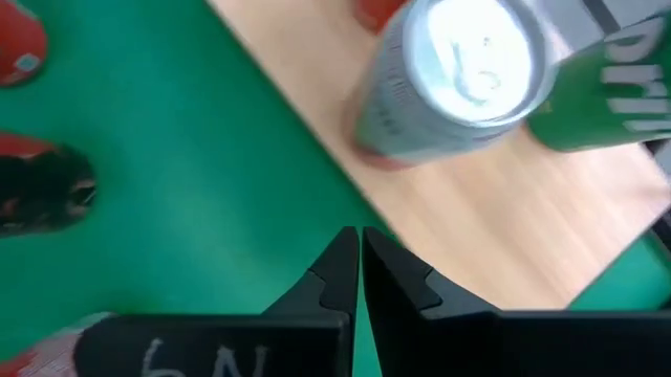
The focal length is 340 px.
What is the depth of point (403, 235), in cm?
23.9
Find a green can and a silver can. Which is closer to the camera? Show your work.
Green can: at (604, 109), depth ≈ 18.6 cm
Silver can: at (459, 79), depth ≈ 11.7 cm
Comparison: 11.7 < 18.6
Answer: silver can
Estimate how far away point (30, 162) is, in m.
0.19
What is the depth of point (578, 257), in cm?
25.5
